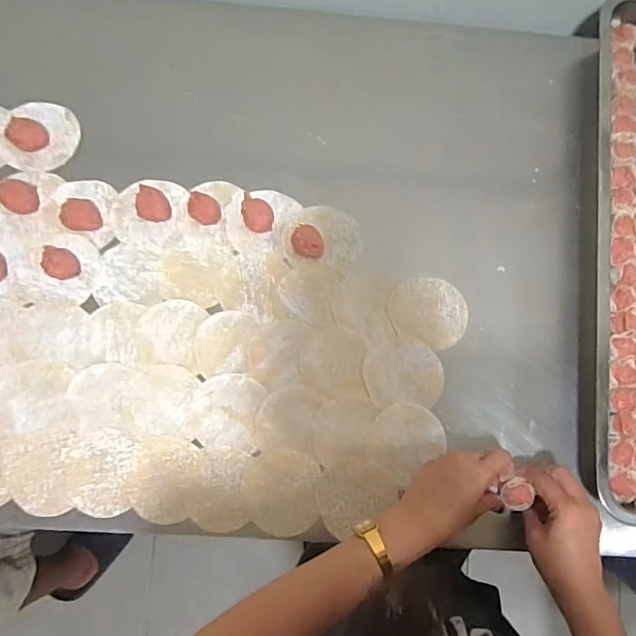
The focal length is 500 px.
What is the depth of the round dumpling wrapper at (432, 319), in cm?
55.0
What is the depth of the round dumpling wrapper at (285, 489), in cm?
51.3
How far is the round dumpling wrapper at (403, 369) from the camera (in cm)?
54.3
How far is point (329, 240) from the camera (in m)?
0.53
